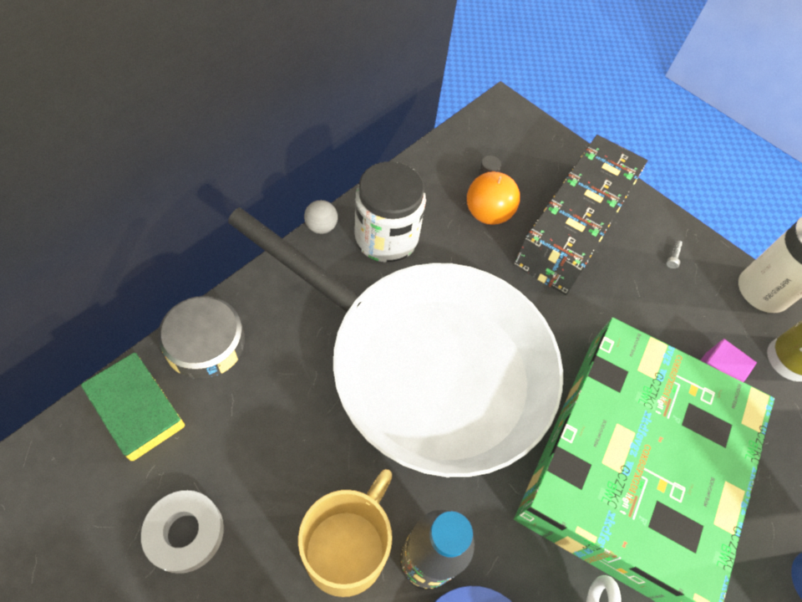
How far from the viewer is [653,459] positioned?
0.590m

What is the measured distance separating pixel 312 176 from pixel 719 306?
0.584m

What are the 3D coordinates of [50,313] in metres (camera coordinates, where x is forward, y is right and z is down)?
(0.706, -0.401, 0.014)

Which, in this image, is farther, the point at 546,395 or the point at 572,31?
the point at 572,31

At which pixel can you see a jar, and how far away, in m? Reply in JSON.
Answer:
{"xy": [388, 211], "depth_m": 0.663}

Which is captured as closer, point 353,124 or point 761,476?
point 761,476

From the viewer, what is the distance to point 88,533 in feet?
1.887

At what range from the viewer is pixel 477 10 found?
2139 millimetres

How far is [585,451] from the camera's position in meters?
0.588

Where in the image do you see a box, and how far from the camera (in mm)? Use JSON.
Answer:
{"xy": [650, 467], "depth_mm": 586}

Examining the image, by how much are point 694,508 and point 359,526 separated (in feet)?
1.027

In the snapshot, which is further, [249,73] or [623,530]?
[249,73]

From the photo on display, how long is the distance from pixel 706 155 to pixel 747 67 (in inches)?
10.89

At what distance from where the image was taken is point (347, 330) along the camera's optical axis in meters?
0.658

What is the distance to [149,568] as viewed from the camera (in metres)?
0.565

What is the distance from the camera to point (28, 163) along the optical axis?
0.559m

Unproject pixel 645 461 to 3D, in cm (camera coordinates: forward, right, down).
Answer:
(58.8, 23.3, 15.2)

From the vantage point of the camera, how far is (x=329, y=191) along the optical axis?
0.996 m

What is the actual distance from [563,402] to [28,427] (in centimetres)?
55.5
